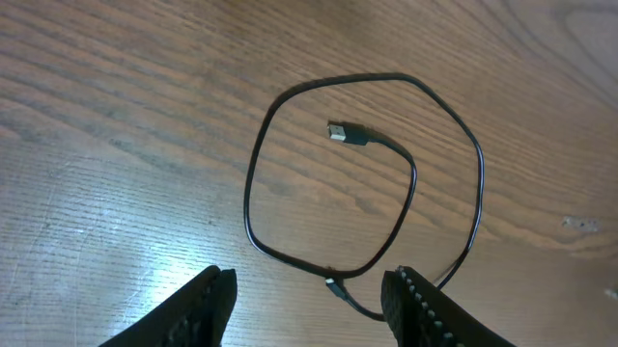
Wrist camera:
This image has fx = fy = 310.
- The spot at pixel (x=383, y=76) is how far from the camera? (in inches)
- 10.4 inches.
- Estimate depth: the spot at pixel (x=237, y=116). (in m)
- 0.231 metres.
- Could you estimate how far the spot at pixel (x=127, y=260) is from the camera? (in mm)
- 229 millimetres.
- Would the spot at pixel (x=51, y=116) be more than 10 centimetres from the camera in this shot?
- Yes.
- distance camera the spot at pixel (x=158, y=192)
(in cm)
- 22.5 centimetres.
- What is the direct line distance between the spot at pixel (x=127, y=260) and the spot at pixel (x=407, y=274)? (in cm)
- 21.8 centimetres.
